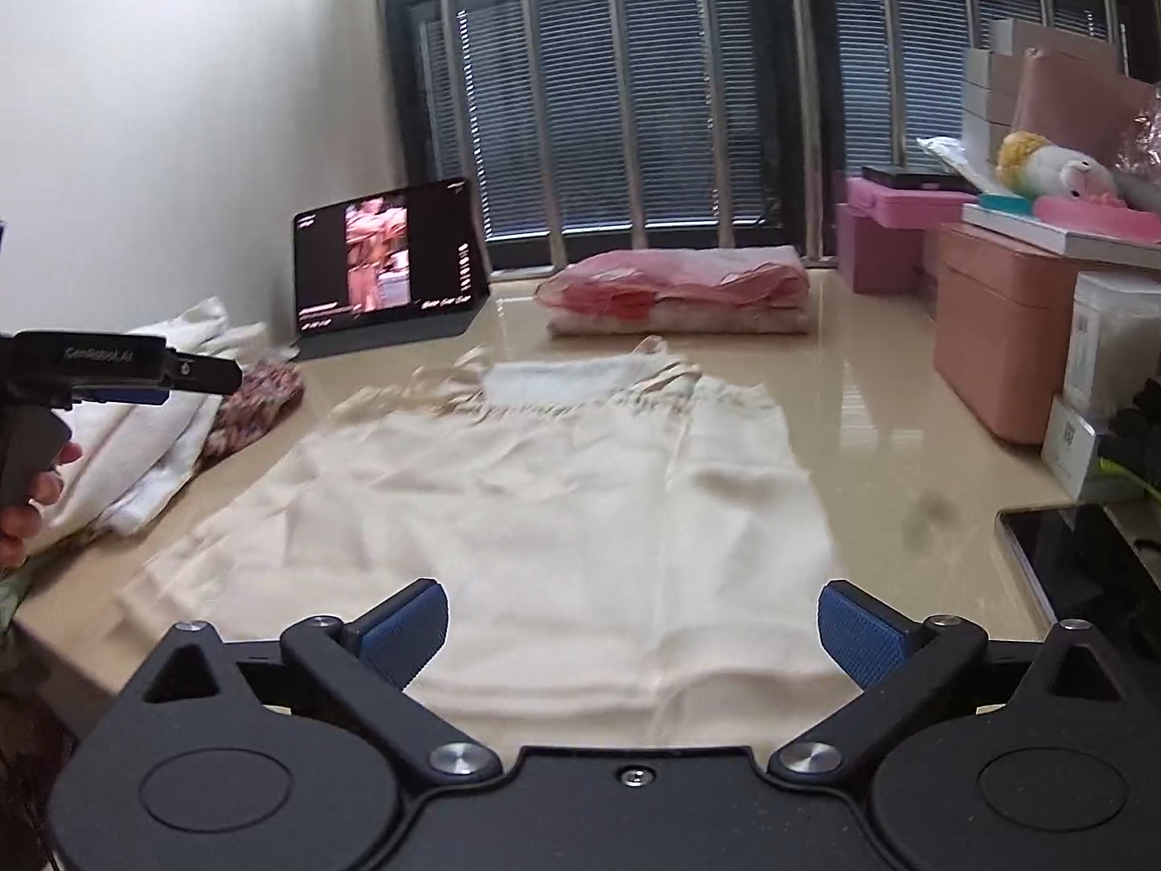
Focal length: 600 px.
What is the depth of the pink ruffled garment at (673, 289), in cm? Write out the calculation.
Real span ~ 28.1 cm
Edges: (537, 291), (808, 289)
Span in pixels = sqrt((808 - 537)**2 + (291 - 289)**2) = 271 px
Distance = focal length * real span / span in pixels = 600 * 28.1 / 271 = 62.2 cm
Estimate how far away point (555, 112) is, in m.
0.84
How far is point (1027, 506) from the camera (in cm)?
27.9
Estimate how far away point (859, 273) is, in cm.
70.0
